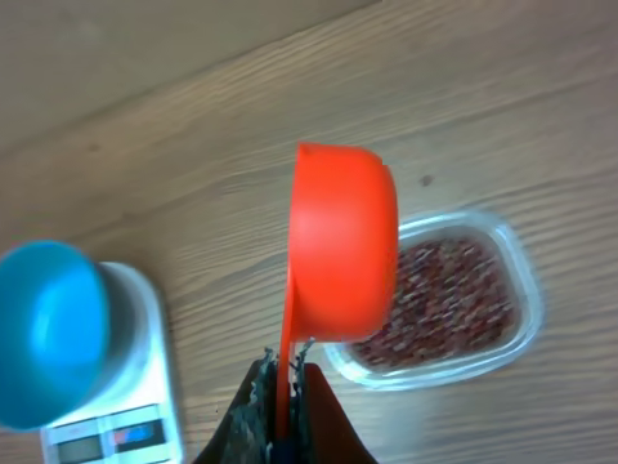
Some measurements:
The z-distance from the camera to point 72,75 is 48.1 cm.
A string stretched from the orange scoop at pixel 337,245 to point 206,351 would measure 37.8 cm.
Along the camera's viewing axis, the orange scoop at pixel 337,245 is 8.9 cm out.
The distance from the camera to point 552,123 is 38.8 cm.
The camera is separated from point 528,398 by 34.4 cm.
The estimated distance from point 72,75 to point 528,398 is 57.6 cm.
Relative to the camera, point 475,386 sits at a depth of 35.7 cm.
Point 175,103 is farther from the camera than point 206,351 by 8.5 cm.
